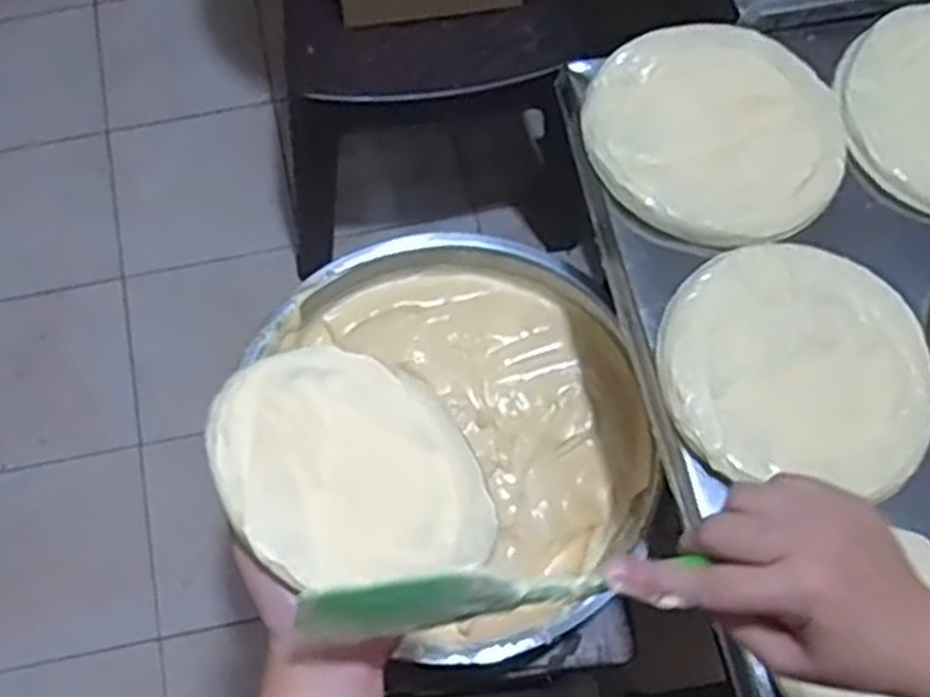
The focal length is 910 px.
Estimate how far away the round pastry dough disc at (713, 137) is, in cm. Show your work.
Endpoints: (582, 137), (847, 137)
Real span ≈ 21.0 cm
Span in pixels = 847 − 582 = 265 px
Distance from the camera = focal length × real span ÷ span in pixels = 910 × 21.0 ÷ 265 = 72.1 cm
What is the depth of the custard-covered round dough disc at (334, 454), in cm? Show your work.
Endpoints: (210, 472), (483, 472)
Real span ≈ 13.5 cm
Span in pixels = 483 − 210 = 273 px
Distance from the camera = focal length × real span ÷ span in pixels = 910 × 13.5 ÷ 273 = 45.0 cm
